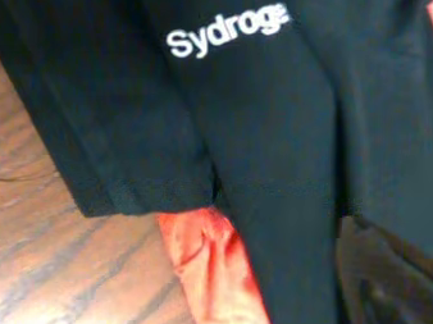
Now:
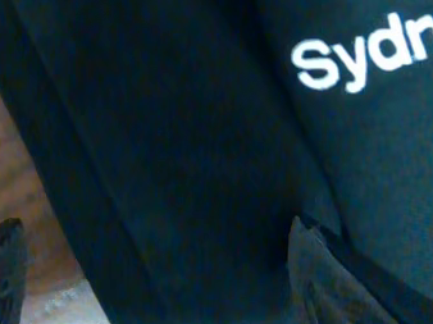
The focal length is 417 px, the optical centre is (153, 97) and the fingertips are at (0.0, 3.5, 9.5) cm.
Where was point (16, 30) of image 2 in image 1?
[13, 31]
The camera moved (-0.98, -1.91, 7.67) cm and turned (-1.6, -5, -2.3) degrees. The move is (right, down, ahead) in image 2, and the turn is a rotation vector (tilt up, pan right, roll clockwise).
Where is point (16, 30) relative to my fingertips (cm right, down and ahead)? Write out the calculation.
In image 1: (13, 31)
Lens distortion: small
Without the rotation = (13, 31) rotated by (1.6, 5, 2.3) degrees = (55, 16)
Shift in x = 55 - 16 = 39 px
Pixels from centre = 55 - 153 = -98 px
Depth = (focal length * move right - pixels from centre * move ahead) / shift = (417 * (-0.98) - (-98) * 7.67) / 39 = (-408.66 - (-751.66)) / 39 = 343 / 39 = 8.8 cm
Right of the camera = (x - centre x) * depth / focal length = (16 - 153) * 8.8 / 417 = -2.9 cm
Down from the camera = (y - centre y) * depth / focal length = (30 - 97) * 8.8 / 417 = -1.4 cm
Offset = (right, down, depth) - fingertips = (-2.9, -1.4, 8.8) - (0.0, 3.5, 9.5) = (-2.9, -4.9, -0.7) cm
Is that point where the fingertips would close? no
